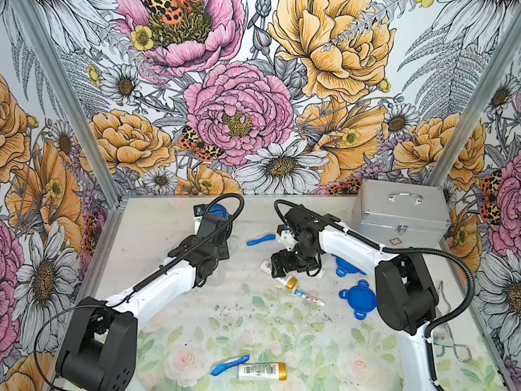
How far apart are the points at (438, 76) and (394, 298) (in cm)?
72.4
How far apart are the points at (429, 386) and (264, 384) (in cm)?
37.4
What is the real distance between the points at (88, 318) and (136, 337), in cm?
7.2
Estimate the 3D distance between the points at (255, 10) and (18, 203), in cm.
73.8
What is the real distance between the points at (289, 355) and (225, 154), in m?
0.68
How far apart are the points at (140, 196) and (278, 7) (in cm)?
80.3
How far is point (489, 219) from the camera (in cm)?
94.9
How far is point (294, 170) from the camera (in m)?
1.19
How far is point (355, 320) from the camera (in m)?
0.93
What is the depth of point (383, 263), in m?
0.58
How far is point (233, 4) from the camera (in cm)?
80.1
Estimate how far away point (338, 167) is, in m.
1.18
